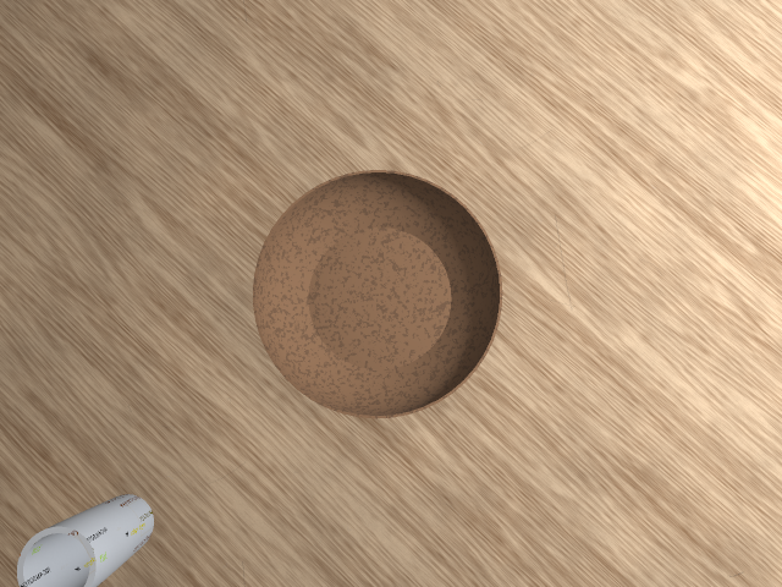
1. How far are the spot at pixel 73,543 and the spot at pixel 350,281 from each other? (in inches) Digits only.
8
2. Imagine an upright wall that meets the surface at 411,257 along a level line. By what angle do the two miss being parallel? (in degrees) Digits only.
90
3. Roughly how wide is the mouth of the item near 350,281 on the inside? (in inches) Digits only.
5
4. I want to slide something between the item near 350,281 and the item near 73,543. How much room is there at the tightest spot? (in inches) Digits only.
4
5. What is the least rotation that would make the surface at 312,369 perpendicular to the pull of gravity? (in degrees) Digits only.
51
